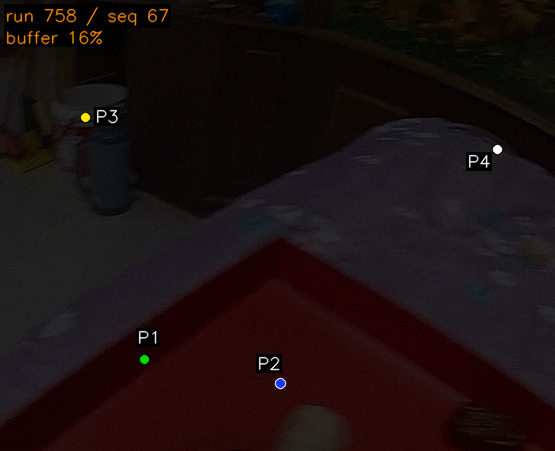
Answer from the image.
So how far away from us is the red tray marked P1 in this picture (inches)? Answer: Depth: 8.7 in.
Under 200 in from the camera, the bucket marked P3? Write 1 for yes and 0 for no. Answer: 1
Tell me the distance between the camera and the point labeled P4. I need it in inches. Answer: Looks like 15.7 in.
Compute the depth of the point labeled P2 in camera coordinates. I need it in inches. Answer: Close to 9.3 in.
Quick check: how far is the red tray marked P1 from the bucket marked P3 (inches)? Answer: 64.9 in or so.
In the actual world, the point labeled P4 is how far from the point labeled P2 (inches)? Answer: Estimated: 11.8 in.
